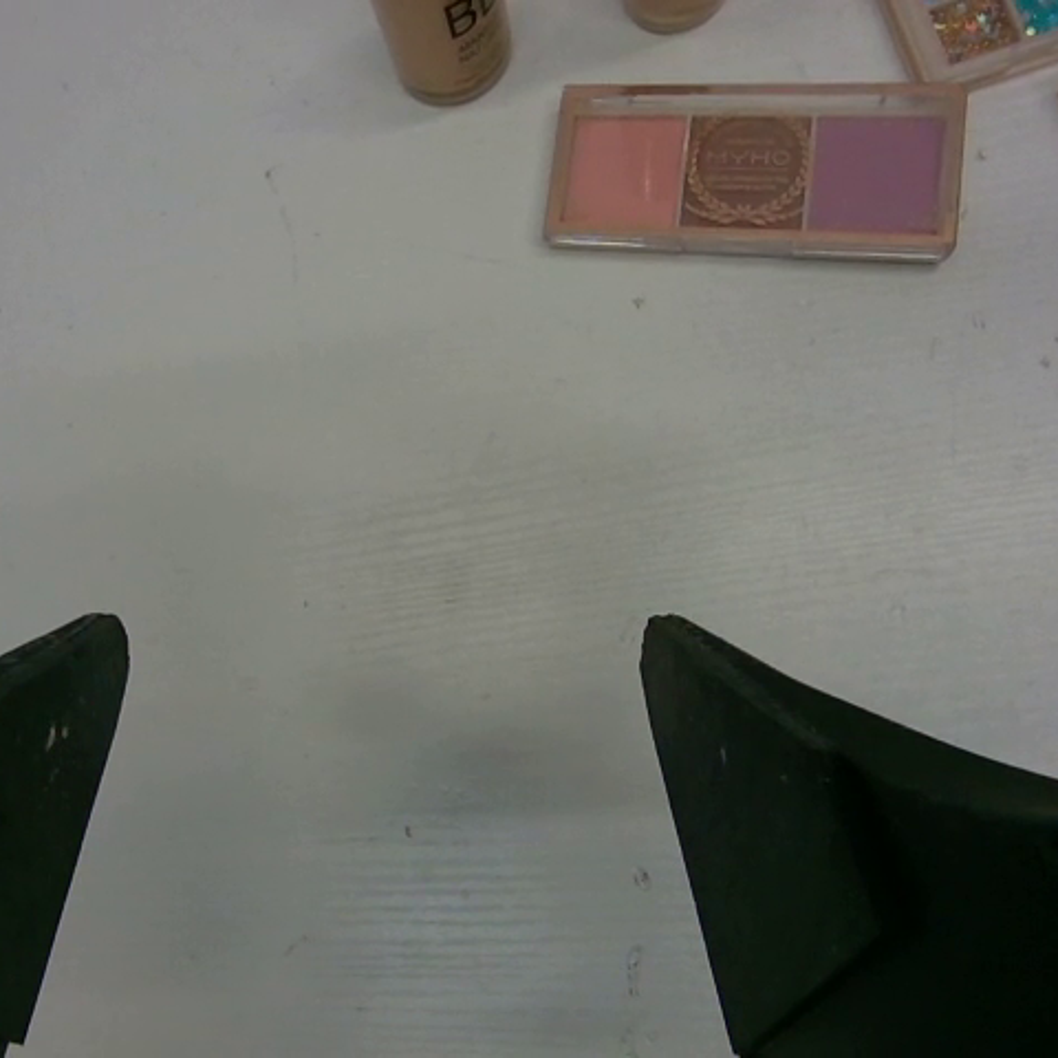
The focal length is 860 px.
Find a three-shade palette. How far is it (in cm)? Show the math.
Position in the image: (776, 170)
Edge pixels: (554, 161), (959, 174)
Size in pixels = √((959 - 554)² + (174 - 161)²) = 405 px
Real size ≈ 10.4 cm
Distance from the camera = focal length · real size / size in pixels = 860 · 10.4 / 405 = 22.1 cm
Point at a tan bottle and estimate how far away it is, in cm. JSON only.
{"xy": [448, 45], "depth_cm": 23.6}
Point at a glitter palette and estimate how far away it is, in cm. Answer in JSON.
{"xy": [973, 42], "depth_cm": 22.5}
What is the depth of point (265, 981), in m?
0.23
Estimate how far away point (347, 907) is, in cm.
23.3
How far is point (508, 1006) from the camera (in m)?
0.22
